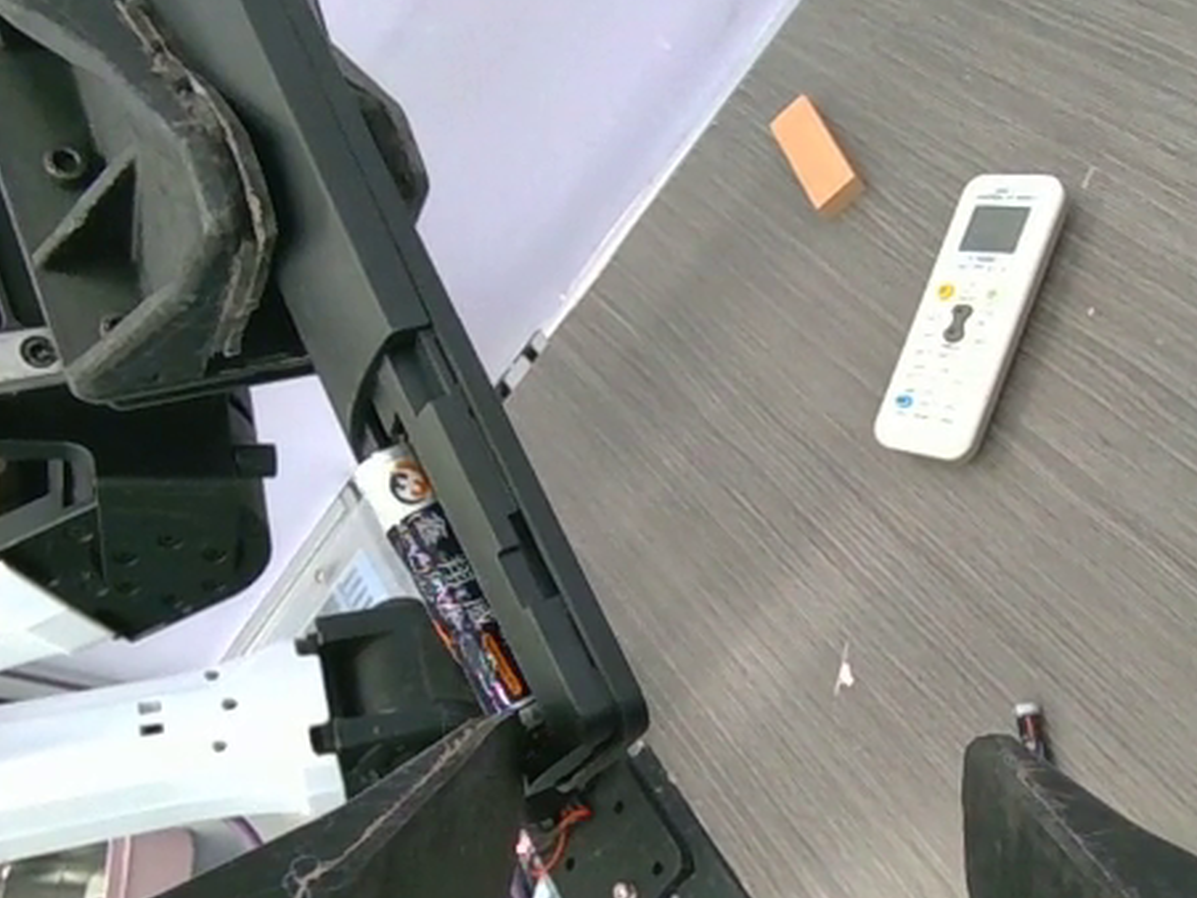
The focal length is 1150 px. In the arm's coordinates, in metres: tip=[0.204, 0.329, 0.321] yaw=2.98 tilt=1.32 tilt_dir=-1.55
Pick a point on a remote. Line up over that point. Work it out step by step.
Remote: pixel (973, 319)
Spot straight below the gripper: (737, 747)
Offset right in the picture ≈ -0.078 m (as if seen from straight overhead; perspective puts the point's pixel right of the landing spot)
Offset up in the picture ≈ 0.264 m
Picture right, in the arm's axes = (cos(yaw), sin(yaw)) = (cos(2.98), sin(2.98)) = (-0.987, 0.161)
Picture up, in the arm's axes = (-sin(yaw), cos(yaw)) = (-0.161, -0.987)
Move = offset right × picture right + offset up × picture up = -0.078 × (-0.987, 0.161) + 0.264 × (-0.161, -0.987) = (0.034, -0.273) m
Target = tip + move = (0.204, 0.329) + (0.034, -0.273) = (0.238, 0.056) m
Length of the move = √(0.034² + (-0.273)²) = 0.275 m
Already lined up (within 0.02 m)? 0.275 ≥ 0.02, so no
